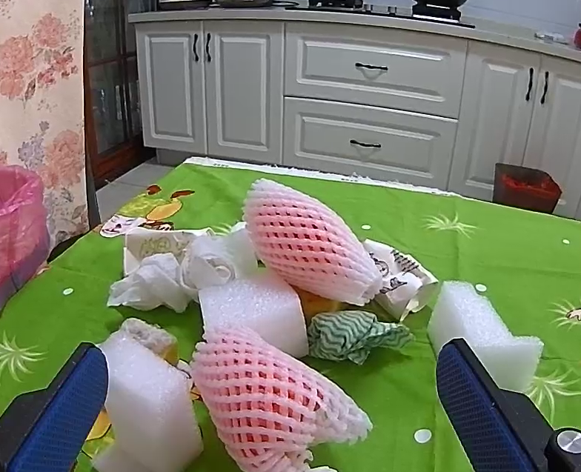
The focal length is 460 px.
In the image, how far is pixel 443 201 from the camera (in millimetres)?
605

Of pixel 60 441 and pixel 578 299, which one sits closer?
pixel 60 441

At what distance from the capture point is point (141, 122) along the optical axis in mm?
2187

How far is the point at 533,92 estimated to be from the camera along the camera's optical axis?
4.979 ft

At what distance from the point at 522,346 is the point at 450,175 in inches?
63.72

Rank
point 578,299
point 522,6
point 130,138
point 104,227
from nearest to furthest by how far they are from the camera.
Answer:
point 578,299 → point 104,227 → point 522,6 → point 130,138

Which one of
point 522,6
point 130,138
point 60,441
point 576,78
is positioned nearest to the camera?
point 60,441

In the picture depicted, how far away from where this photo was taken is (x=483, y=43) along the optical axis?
1.50m

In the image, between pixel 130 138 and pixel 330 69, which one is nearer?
pixel 330 69

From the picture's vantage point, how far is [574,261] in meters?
0.48

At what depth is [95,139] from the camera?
211.1 centimetres

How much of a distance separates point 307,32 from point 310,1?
0.23m

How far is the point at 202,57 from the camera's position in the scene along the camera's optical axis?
1.91 metres

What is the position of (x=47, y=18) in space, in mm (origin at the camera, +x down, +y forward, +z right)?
(-397, 679, -439)

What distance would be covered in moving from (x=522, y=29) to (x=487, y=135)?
0.68 metres

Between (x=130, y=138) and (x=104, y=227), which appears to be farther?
(x=130, y=138)

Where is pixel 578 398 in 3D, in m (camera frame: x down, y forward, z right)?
(0.133, 0.304, 0.237)

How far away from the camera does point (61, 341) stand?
35.8cm

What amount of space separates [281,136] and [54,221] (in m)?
1.30

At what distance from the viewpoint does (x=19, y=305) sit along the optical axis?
0.39 metres

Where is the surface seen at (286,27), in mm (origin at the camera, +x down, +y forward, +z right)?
(-853, 1732, -12)

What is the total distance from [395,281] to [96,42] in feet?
7.05

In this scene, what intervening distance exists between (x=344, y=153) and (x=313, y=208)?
161.7 centimetres
